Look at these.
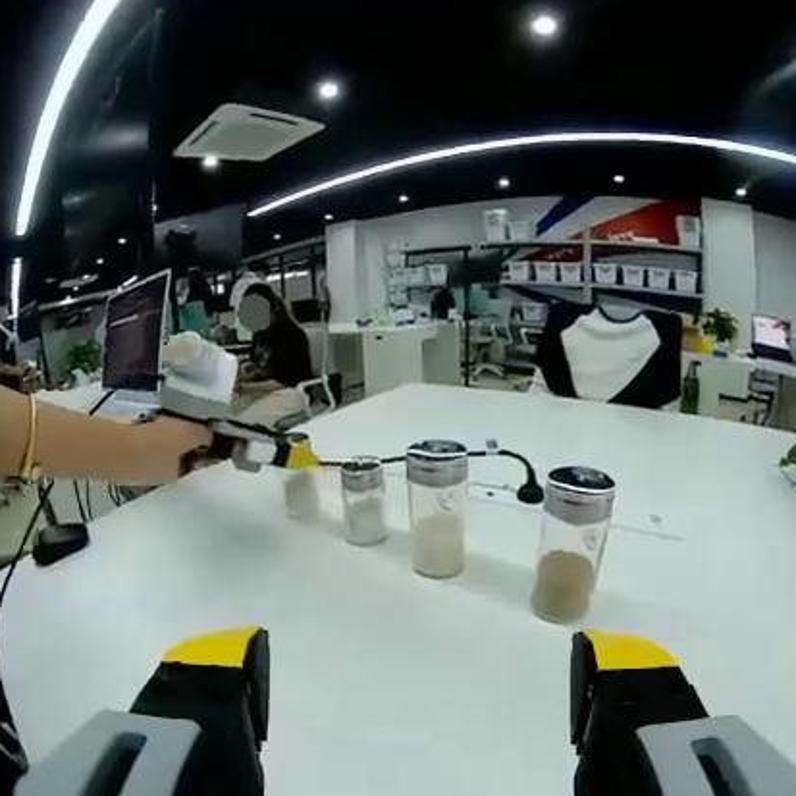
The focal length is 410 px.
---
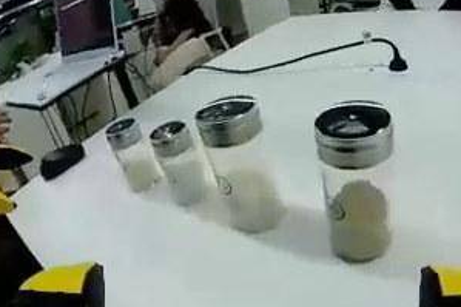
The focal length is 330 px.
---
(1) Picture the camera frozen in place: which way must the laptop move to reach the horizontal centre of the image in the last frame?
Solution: right
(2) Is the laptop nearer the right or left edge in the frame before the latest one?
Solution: left
